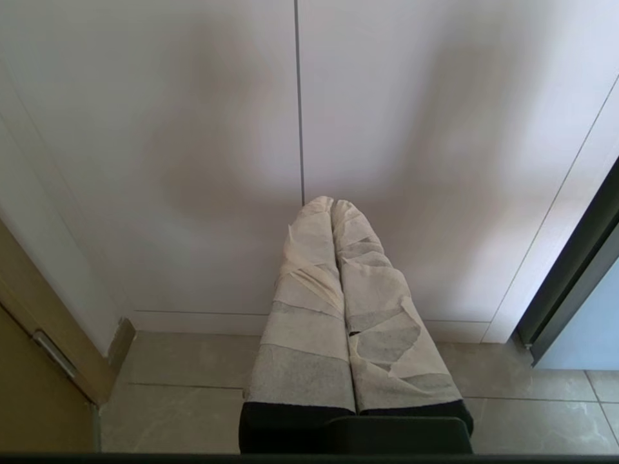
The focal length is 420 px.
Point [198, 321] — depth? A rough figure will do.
It's about 112 cm away.
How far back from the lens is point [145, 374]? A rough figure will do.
Point [145, 374] sits about 109 cm away.
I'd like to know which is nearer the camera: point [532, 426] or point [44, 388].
Point [44, 388].
